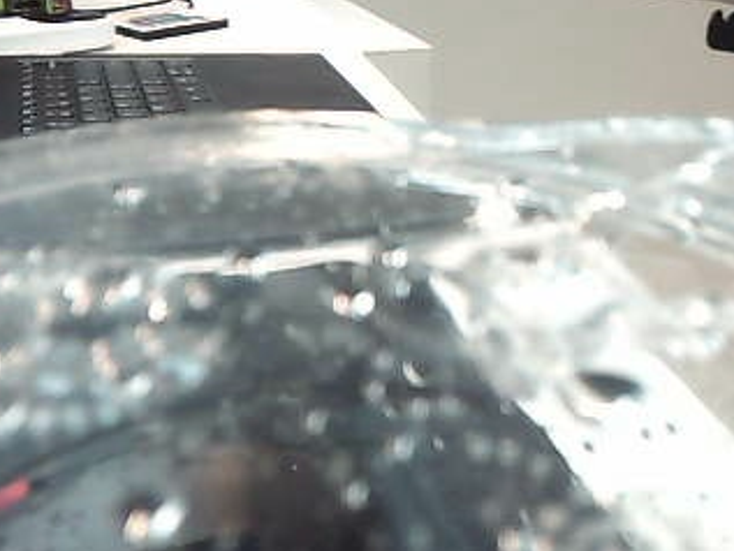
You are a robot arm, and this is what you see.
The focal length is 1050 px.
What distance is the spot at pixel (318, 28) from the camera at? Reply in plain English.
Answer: Approximately 85.1cm.
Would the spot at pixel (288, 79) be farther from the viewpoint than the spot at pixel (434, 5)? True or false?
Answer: false
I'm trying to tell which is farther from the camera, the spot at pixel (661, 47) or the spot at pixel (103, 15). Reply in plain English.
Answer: The spot at pixel (661, 47) is further away.
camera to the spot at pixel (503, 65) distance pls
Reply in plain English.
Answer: Roughly 219.3cm.
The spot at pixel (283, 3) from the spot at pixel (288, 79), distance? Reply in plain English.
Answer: Close to 30.2cm.
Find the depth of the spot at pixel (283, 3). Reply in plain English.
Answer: 95.0cm from the camera.
